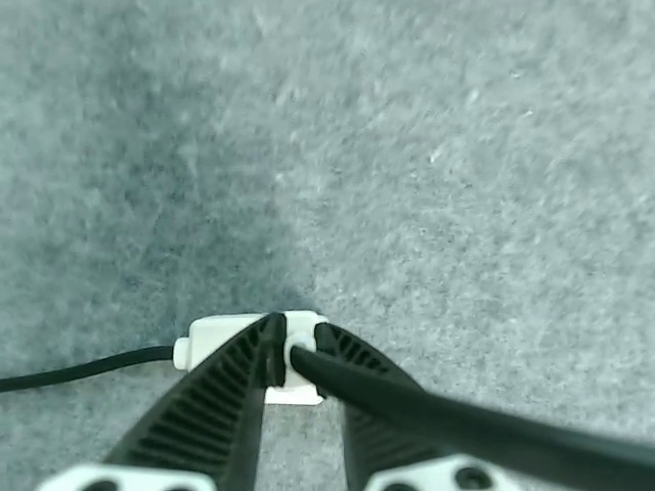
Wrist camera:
Input: What's the distance from my viewpoint to point column 612, row 72?
Output: 18.8 cm
Input: Depth estimate for the grey carpet at column 431, row 153, please.
Output: 18.5 cm
Input: Distance, the grey carpet at column 431, row 153 to point column 29, row 163?
Output: 16.2 cm
